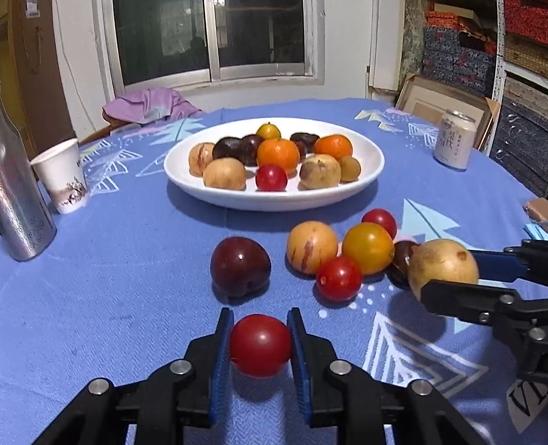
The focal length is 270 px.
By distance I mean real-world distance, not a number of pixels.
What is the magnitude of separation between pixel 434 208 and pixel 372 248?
0.516 feet

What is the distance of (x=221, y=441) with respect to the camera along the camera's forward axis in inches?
3.97

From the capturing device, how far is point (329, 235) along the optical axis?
0.192 meters

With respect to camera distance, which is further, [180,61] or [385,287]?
[180,61]

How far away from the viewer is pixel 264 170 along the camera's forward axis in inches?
10.04

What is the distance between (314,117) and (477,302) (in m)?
0.510

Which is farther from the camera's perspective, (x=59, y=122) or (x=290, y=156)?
(x=59, y=122)

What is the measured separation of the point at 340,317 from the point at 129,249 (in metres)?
0.190

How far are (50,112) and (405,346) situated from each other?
1.444m

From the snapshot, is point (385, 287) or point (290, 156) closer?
point (385, 287)

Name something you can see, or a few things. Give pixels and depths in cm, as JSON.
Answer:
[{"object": "purple cloth", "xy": [149, 104], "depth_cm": 96.7}, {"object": "paper cup", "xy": [62, 176], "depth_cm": 25.5}, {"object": "dark plum", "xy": [240, 266], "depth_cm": 16.5}, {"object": "orange tomato", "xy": [367, 247], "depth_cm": 17.8}, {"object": "small red tomato", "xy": [260, 345], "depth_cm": 9.7}, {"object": "striped yellow fruit", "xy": [310, 247], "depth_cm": 18.5}]

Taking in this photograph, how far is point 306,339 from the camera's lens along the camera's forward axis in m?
0.092

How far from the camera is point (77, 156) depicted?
27.4 centimetres

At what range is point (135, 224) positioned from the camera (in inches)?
9.99

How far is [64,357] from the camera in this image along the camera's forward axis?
0.128 meters

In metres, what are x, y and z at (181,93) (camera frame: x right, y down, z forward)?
(-0.470, -0.689, 1.246)

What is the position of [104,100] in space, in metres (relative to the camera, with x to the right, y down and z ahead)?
(-0.860, -0.665, 1.102)

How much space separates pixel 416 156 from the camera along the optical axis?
398 millimetres
